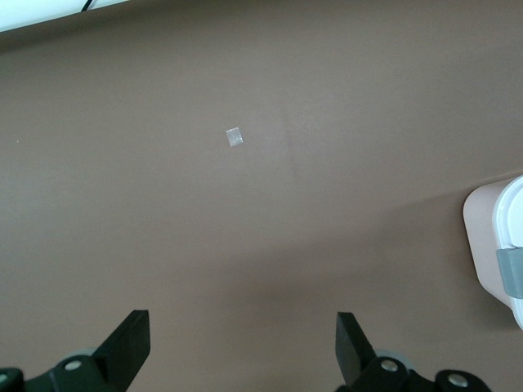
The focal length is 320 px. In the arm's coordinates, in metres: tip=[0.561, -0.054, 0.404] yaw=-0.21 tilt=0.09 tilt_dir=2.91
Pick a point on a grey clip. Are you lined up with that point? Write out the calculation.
Grey clip: at (509, 257)
Where the gripper would land: (279, 214)
Error right in the image: about 0.304 m
Error up in the image: about -0.039 m
Image right, in the arm's axes = (cos(yaw), sin(yaw)) = (cos(-0.21), sin(-0.21)) = (0.978, -0.208)
Image up, in the arm's axes = (-sin(yaw), cos(yaw)) = (0.208, 0.978)
Move = error right * image right + error up * image up = 0.304 * (0.978, -0.208) + (-0.039) * (0.208, 0.978) = (0.289, -0.101) m
Goal = tip + move = (0.561, -0.054) + (0.289, -0.101) = (0.850, -0.155) m
Distance to move = sqrt(0.289^2 + (-0.101)^2) = 0.306 m
Lined up (within 0.02 m)? 0.306 >= 0.02, so no
